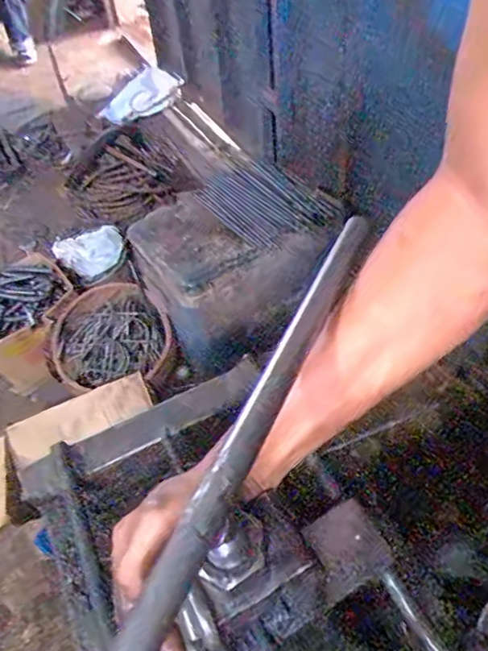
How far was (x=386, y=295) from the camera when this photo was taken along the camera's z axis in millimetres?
323

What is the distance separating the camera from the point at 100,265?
1558 millimetres

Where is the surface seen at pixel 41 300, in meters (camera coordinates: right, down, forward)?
(-0.540, -0.065, 1.367)

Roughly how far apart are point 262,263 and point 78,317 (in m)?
0.51

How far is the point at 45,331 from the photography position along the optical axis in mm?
1333

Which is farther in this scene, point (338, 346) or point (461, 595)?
point (461, 595)

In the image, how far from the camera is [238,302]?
121.0cm

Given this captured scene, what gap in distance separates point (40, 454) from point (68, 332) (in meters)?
0.32

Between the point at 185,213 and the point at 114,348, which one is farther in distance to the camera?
the point at 185,213

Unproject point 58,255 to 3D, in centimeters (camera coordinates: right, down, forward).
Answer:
(-57.2, -21.5, 158.2)

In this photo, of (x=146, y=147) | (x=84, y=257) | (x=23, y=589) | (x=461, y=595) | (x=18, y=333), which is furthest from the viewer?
(x=146, y=147)

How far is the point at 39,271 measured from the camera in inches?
55.64

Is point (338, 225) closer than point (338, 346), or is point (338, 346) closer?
point (338, 346)

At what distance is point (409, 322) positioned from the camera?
0.32m

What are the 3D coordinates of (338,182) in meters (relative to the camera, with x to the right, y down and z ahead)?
(0.230, -0.347, 1.245)

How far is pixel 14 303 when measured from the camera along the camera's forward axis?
4.465 feet

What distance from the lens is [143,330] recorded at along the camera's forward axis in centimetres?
129.3

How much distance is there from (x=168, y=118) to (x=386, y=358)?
2.36 m

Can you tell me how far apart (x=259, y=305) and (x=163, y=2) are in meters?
1.17

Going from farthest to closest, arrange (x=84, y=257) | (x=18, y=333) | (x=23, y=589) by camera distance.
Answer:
(x=84, y=257), (x=18, y=333), (x=23, y=589)

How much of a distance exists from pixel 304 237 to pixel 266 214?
110 mm

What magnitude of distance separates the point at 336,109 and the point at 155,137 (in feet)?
3.95

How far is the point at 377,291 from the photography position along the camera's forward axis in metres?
0.33
